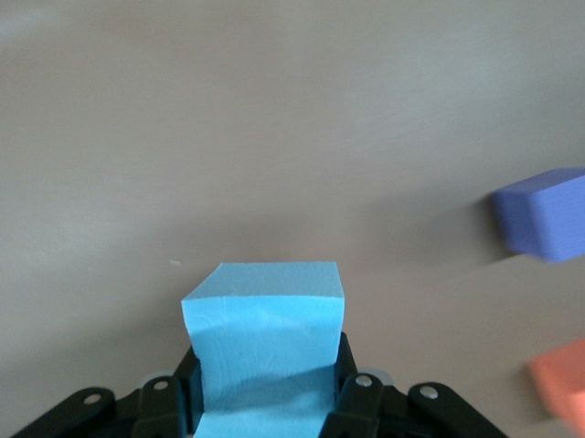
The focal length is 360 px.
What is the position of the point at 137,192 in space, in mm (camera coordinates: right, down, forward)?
(-150, -26, 335)

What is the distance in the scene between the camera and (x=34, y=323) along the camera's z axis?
35.7 centimetres

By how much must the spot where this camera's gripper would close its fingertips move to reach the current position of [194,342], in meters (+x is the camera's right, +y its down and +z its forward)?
(-0.027, -0.014, -0.032)

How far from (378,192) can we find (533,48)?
0.601 ft

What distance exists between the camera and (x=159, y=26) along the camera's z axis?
1.029 ft

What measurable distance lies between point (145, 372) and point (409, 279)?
0.932ft

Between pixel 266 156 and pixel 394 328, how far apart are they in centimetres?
21.0

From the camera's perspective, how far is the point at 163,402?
104 mm

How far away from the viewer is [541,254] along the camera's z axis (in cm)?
28.1

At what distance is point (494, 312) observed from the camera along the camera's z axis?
344 mm

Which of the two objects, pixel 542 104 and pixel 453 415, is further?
pixel 542 104

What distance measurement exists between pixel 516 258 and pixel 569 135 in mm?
121

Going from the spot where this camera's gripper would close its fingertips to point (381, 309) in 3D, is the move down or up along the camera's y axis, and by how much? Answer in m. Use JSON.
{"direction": "down", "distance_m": 0.028}

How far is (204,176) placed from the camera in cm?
33.2

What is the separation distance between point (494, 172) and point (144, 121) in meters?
0.327

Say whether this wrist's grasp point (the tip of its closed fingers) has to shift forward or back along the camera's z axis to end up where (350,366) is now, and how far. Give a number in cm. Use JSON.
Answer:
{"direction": "back", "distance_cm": 3.7}

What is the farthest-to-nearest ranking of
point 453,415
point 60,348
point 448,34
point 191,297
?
point 60,348
point 448,34
point 191,297
point 453,415

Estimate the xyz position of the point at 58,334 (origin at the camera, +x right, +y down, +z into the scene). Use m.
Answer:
(-0.241, 0.117, 0.358)

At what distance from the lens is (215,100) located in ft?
1.057

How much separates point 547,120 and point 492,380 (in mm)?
256

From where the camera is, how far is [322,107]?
0.321 meters

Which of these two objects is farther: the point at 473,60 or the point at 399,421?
the point at 473,60

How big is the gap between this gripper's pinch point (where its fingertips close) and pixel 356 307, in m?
0.199

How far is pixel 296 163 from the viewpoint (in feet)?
1.080

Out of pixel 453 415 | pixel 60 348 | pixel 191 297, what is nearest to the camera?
pixel 453 415

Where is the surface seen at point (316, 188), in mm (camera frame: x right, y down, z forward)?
(20, -30, 332)

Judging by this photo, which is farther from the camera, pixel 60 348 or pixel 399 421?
pixel 60 348
